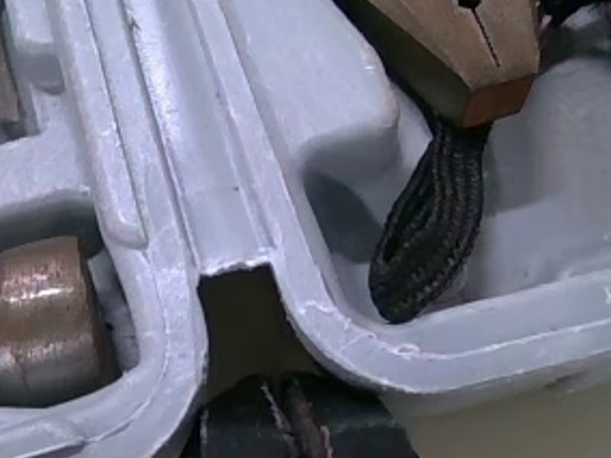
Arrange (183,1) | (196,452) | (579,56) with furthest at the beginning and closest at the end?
(579,56) > (183,1) > (196,452)

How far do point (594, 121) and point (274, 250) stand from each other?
0.054m

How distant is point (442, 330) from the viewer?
0.079m

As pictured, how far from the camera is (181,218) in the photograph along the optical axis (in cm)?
8.4

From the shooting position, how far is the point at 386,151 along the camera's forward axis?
0.094 meters

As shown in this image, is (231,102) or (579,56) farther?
(579,56)

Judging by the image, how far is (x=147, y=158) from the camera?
87 mm

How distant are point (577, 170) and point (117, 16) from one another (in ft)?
0.195

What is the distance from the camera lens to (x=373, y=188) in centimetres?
10.0

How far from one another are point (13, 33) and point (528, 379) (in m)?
0.071

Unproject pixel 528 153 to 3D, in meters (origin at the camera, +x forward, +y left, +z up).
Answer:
(0.113, -0.028, 0.009)

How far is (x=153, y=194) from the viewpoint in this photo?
0.085m

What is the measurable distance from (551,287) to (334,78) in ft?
0.104

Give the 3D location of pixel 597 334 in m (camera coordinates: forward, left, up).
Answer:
(0.078, -0.026, -0.010)

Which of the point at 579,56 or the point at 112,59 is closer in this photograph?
the point at 112,59

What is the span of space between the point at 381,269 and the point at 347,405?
1.9cm

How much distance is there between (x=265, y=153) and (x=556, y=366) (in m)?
0.035

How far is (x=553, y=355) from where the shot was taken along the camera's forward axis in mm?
77

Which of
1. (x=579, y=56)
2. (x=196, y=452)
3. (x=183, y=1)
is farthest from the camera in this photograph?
(x=579, y=56)

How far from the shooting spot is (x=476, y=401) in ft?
0.267

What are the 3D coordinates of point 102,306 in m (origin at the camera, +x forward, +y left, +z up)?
(0.087, 0.021, -0.008)

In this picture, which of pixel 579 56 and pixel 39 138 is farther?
pixel 579 56

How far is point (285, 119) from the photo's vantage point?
0.091 metres
